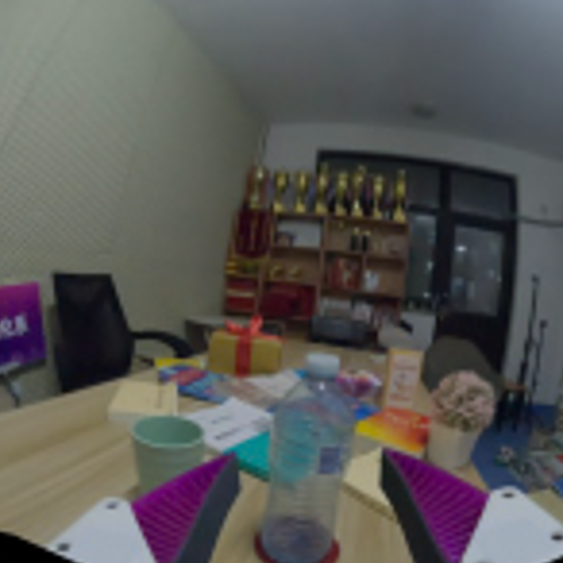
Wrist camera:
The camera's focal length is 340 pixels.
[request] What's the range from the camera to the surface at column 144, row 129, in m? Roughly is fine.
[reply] 2.11 m.
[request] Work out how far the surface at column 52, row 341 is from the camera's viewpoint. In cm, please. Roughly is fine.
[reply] 161 cm.
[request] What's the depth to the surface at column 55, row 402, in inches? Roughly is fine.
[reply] 21 in.
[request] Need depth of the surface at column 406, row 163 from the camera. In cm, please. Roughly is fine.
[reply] 351 cm.
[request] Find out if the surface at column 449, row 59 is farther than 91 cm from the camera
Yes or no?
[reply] Yes.
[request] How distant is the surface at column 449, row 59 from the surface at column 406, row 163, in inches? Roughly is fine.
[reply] 61 in.
